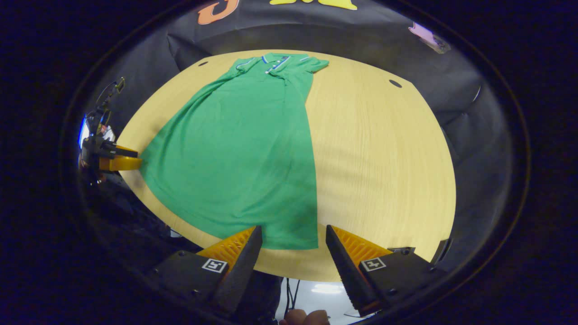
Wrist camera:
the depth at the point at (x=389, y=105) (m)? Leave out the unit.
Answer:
0.262
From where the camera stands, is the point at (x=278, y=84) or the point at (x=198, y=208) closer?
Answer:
point at (x=198, y=208)
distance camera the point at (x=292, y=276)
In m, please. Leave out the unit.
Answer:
0.126
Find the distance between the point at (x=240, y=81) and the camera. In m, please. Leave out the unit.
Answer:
0.289
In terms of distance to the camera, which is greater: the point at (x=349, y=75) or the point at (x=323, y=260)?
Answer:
point at (x=349, y=75)
